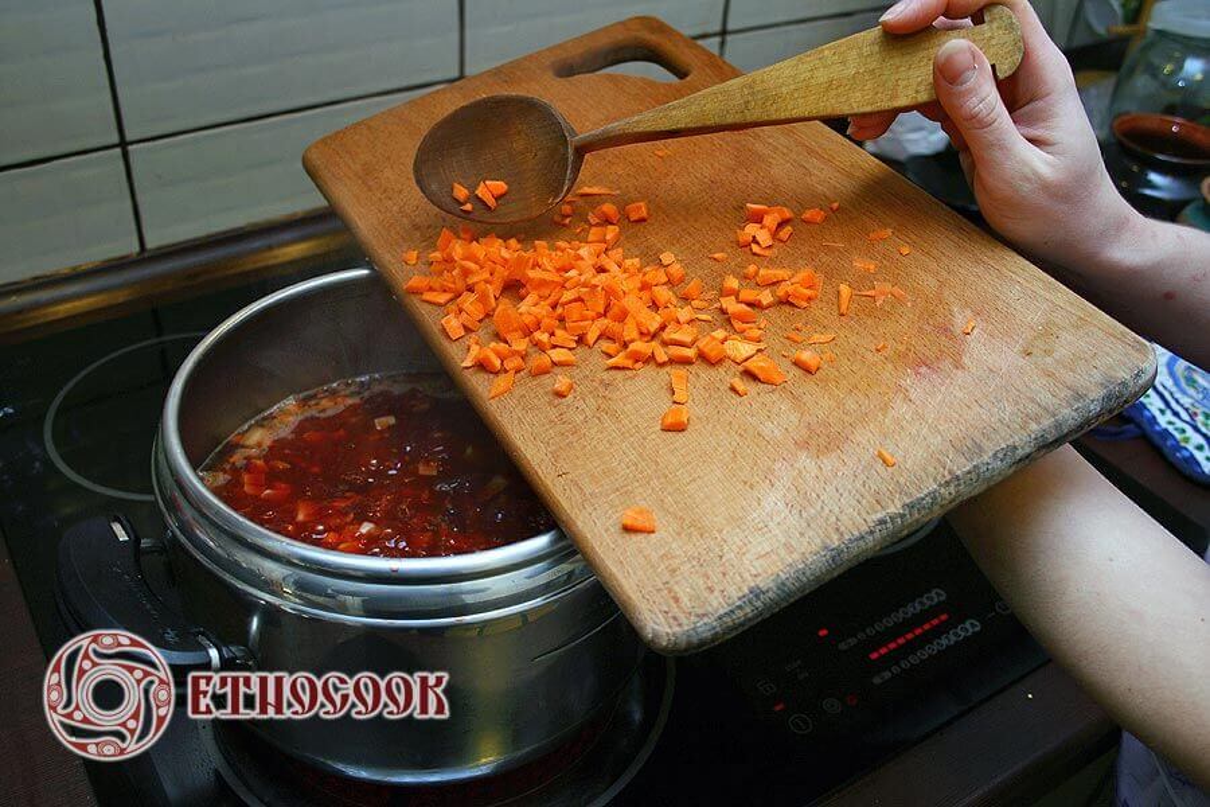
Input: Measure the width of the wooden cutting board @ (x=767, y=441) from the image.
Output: 23cm
